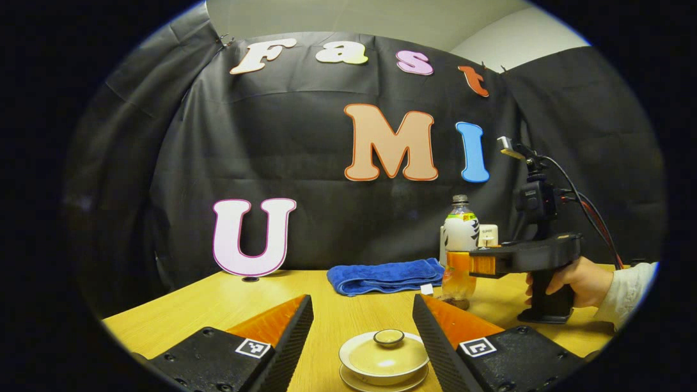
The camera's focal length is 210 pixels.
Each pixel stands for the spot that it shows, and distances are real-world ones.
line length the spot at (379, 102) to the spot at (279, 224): 0.641 m.
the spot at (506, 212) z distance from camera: 0.711 m.
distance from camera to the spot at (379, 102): 0.737 m.
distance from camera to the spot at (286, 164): 0.681 m.
